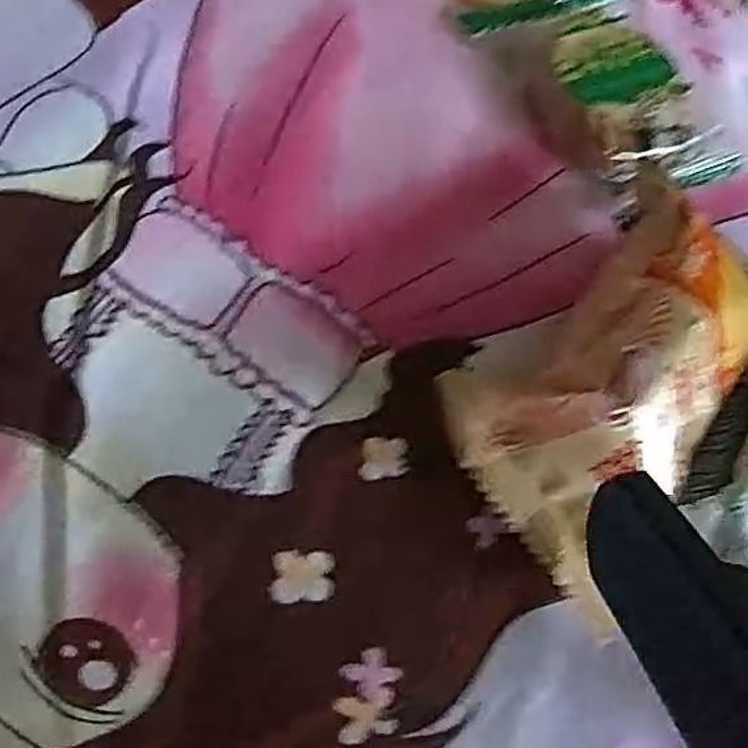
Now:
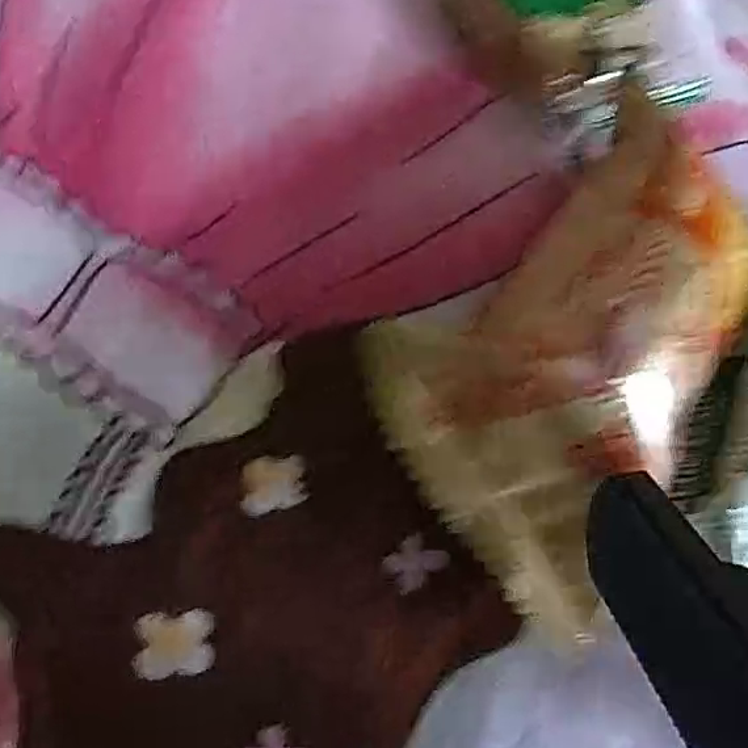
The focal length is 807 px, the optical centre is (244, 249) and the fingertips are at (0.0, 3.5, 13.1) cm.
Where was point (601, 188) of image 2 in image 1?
[627, 253]
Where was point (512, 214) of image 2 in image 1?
[568, 265]
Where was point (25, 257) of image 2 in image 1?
[200, 279]
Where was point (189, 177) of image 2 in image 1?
[324, 226]
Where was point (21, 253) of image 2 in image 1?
[198, 276]
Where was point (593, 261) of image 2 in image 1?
[612, 316]
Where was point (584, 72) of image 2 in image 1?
[636, 148]
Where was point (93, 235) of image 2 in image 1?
[251, 267]
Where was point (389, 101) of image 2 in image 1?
[478, 172]
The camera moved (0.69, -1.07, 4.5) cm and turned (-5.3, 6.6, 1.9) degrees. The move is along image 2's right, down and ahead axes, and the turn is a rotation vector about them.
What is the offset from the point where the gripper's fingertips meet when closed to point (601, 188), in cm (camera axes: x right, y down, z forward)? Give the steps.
In image 1: (627, 253)
Lens distortion: too large to triangulate
Depth: about 13.6 cm
Right of the camera: about 6.5 cm
Down from the camera: about -1.1 cm
Offset = (right, down, depth) - fingertips = (6.5, -1.1, 13.6) - (0.0, 3.5, 13.1) = (6.5, -4.6, 0.5) cm
Between the fingers? no
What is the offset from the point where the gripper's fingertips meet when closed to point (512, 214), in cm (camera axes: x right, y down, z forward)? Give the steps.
In image 1: (568, 265)
Lens distortion: too large to triangulate
Depth: about 16.6 cm
Right of the camera: about 5.7 cm
Down from the camera: about -0.8 cm
Offset = (right, down, depth) - fingertips = (5.7, -0.8, 16.6) - (0.0, 3.5, 13.1) = (5.7, -4.3, 3.5) cm
Between the fingers? no
